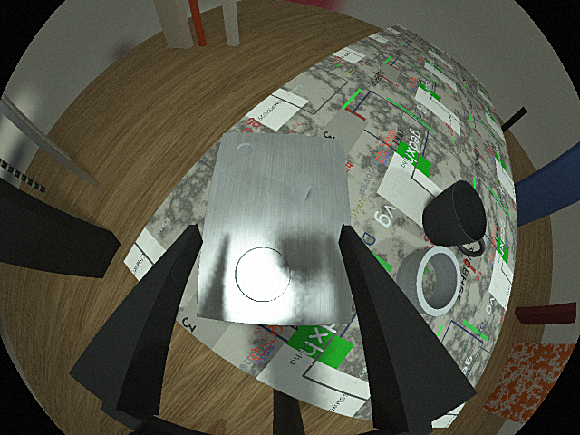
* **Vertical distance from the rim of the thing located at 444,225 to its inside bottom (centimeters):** 8
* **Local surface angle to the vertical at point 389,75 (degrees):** 90
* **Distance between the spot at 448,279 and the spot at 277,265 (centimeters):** 25
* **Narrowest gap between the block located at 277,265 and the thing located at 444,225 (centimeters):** 15
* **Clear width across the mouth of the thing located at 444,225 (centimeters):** 9
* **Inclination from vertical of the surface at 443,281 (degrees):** 0
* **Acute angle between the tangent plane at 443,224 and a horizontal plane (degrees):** 86
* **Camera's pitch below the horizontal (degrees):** 73
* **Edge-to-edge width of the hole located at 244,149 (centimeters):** 2
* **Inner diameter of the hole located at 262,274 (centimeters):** 5
